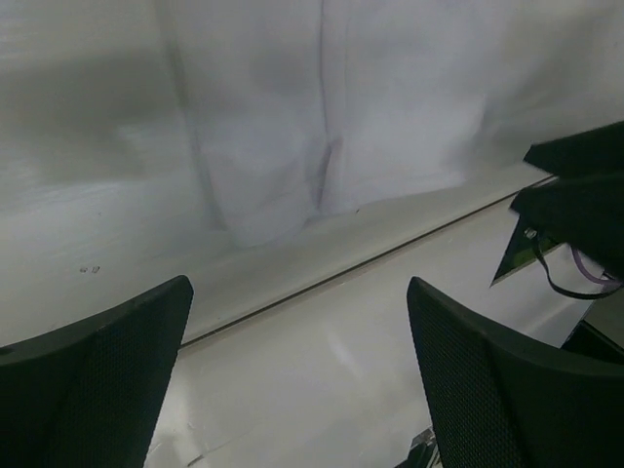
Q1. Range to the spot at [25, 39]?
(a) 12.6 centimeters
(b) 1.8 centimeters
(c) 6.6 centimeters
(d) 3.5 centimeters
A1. (a) 12.6 centimeters

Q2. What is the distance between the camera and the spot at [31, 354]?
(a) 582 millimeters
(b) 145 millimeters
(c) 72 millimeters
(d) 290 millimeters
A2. (c) 72 millimeters

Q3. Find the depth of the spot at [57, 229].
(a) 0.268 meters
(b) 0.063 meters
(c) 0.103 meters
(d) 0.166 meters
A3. (d) 0.166 meters

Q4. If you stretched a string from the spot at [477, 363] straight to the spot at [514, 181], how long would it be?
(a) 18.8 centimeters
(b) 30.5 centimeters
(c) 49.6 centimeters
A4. (b) 30.5 centimeters

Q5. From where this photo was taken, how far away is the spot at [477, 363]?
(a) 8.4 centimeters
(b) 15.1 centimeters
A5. (a) 8.4 centimeters

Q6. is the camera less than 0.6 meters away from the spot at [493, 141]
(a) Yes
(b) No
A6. (a) Yes

